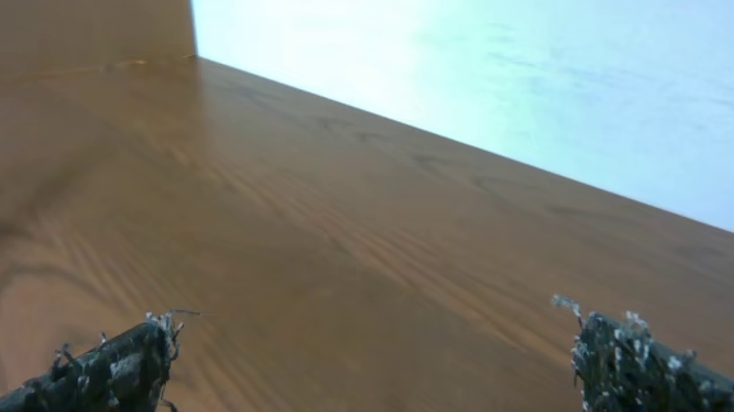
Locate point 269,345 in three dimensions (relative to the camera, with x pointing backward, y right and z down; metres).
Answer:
(-0.307, -0.072, 0.104)

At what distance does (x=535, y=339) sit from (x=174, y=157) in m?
0.48

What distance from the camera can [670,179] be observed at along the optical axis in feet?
1.71

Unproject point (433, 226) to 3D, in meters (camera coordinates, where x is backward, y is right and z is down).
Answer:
(-0.460, 0.073, 0.023)

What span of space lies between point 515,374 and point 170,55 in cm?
101.3

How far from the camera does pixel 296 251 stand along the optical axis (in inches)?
15.88

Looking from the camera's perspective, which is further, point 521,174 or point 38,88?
point 38,88

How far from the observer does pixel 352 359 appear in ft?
0.99

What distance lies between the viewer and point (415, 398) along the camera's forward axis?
28.0 centimetres

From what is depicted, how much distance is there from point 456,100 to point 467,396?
483 millimetres

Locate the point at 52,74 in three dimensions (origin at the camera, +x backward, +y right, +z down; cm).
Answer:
(-80.7, -62.2, -26.1)

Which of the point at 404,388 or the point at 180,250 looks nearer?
the point at 404,388

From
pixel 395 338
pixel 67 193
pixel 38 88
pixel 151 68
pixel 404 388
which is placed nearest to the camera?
pixel 404 388

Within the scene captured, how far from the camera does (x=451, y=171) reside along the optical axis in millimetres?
580

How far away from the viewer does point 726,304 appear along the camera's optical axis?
15.28 inches

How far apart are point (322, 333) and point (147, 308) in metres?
0.14

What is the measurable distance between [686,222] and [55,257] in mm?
694

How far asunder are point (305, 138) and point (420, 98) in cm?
20.6

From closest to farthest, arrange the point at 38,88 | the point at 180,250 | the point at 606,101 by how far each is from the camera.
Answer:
1. the point at 180,250
2. the point at 606,101
3. the point at 38,88

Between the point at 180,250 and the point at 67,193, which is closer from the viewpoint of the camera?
the point at 180,250

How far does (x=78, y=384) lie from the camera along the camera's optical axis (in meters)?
0.07

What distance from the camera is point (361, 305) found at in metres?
0.35

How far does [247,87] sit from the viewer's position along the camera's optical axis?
2.740 feet
